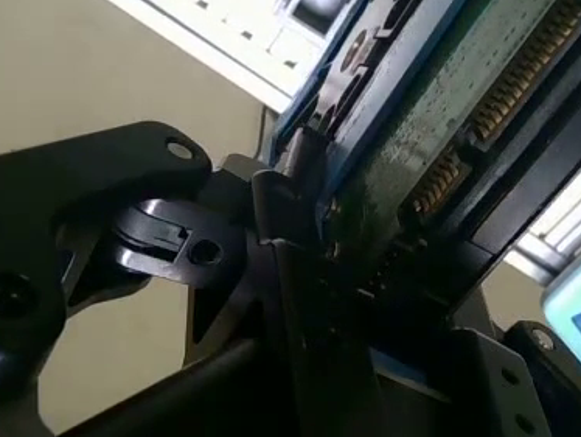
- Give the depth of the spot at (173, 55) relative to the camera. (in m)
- About 1.343 m.
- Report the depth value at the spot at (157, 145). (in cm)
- Roughly 11.1 cm.
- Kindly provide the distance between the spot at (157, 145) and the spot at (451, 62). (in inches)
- Best guess: 2.2 in.
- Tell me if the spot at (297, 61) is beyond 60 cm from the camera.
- Nope
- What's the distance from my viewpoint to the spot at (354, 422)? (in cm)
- 7.5 cm from the camera.
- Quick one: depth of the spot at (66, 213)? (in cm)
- Around 8.8 cm.
